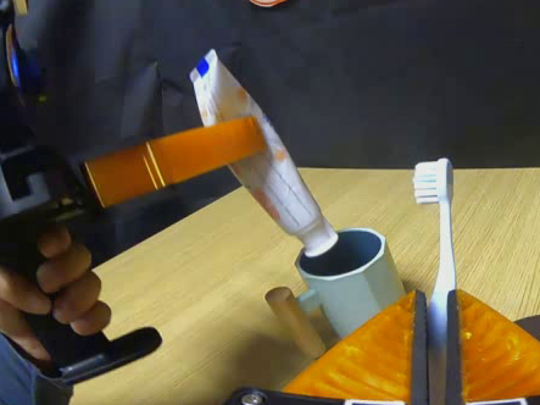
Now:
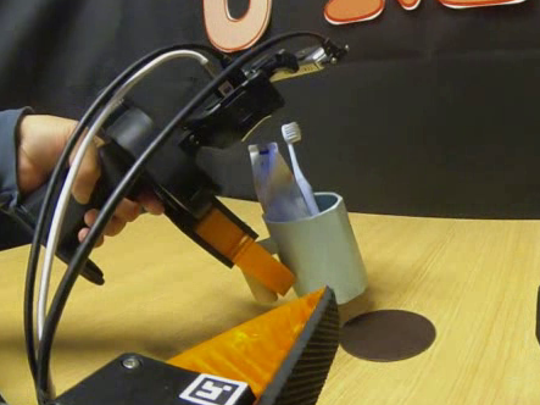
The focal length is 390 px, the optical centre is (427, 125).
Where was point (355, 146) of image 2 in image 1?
[453, 94]
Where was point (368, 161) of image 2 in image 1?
[464, 107]
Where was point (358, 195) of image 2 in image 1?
[464, 148]
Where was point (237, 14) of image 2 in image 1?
out of view
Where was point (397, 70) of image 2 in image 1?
[493, 0]
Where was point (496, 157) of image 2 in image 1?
out of view
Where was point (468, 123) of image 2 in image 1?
out of view
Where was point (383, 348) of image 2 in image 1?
out of view
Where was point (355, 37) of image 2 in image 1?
out of view
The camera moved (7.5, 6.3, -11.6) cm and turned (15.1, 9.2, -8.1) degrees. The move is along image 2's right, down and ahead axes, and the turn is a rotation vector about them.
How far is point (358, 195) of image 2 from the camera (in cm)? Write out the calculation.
Match in image 1: (464, 148)
Lens distortion: too large to triangulate
Estimated depth: about 76.4 cm
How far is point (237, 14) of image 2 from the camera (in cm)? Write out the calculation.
Match in image 1: out of view, so can't triangulate
Estimated depth: about 83.8 cm
